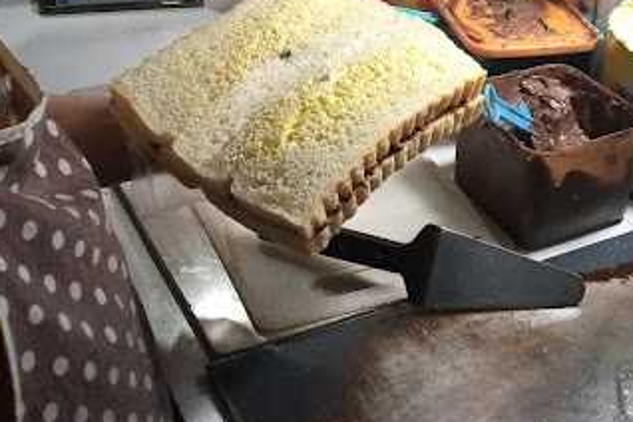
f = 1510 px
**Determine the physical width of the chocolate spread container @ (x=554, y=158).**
Approx. 13.1 cm.

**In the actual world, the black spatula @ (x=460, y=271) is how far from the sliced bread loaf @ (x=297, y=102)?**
Approx. 16.4 cm.

